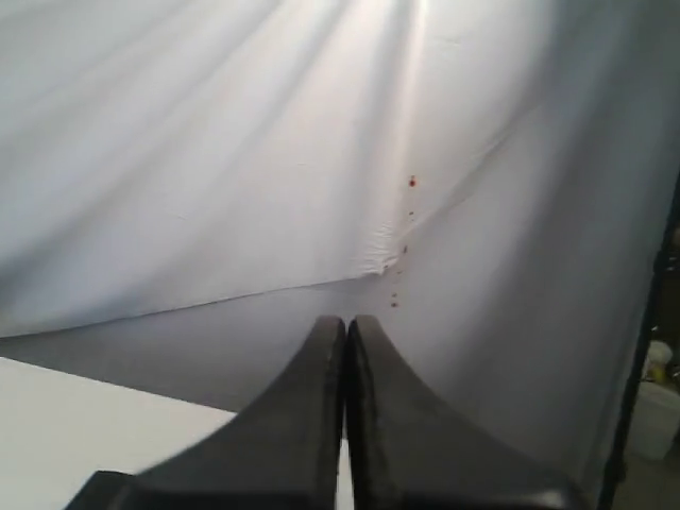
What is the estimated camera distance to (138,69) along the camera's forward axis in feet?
3.16

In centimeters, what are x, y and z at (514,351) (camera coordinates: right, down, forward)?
(34.5, 23.0, 103.4)

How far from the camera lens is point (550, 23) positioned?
93.7 cm

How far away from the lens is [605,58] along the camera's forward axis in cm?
94.6

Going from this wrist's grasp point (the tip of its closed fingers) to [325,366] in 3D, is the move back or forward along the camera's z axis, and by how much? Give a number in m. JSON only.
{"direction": "back", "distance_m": 0.030}

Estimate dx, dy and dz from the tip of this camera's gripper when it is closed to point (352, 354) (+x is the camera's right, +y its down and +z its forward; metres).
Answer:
(0.001, -0.011, -0.022)

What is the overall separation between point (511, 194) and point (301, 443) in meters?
0.98

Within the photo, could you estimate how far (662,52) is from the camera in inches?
36.90

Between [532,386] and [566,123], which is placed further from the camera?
[532,386]

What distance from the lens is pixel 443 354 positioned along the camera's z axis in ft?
3.43

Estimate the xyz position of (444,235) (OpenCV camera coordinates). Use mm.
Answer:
(203, 2, 1005)

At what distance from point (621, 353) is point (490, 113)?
531 millimetres

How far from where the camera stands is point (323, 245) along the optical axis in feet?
3.33

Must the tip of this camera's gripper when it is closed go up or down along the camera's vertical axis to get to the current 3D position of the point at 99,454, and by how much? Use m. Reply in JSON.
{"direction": "down", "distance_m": 0.234}

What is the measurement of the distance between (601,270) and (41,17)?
1.13m

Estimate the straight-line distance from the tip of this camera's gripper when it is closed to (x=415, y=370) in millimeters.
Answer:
978

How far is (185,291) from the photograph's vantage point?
104.8 cm

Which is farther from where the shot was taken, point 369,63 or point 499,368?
point 499,368

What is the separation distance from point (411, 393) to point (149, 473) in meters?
0.04

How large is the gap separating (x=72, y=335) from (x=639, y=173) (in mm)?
1146

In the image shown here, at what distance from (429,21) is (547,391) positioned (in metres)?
0.74

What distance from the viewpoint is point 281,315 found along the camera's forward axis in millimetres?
1050

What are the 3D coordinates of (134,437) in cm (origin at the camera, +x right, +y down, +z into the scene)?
(-26.6, 26.4, 68.8)

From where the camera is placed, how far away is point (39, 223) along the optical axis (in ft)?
3.37

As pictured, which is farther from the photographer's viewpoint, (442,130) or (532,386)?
(532,386)
